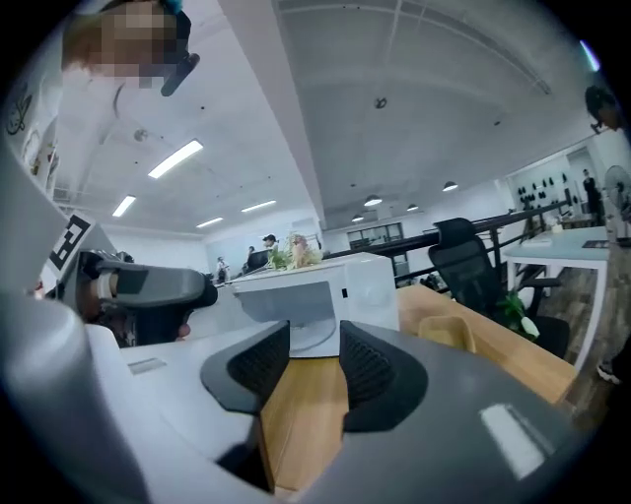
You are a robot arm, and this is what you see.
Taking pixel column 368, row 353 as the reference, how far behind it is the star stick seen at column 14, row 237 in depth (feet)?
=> can't see any star stick
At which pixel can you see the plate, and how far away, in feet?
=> column 317, row 341, 1.2 ft
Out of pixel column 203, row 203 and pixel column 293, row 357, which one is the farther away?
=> pixel column 203, row 203
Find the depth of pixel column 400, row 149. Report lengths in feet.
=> 9.9
